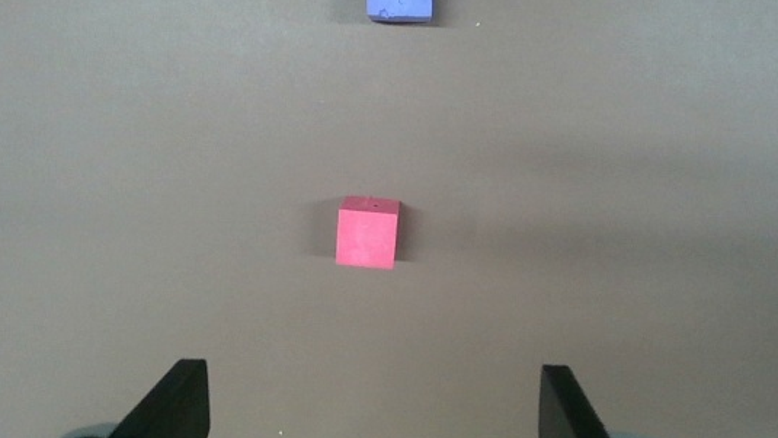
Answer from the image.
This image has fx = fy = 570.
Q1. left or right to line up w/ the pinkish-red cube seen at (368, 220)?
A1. left

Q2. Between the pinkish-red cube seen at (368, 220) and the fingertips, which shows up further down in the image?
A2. the fingertips

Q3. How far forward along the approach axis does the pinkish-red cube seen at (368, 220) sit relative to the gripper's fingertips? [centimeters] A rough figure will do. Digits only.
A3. 41

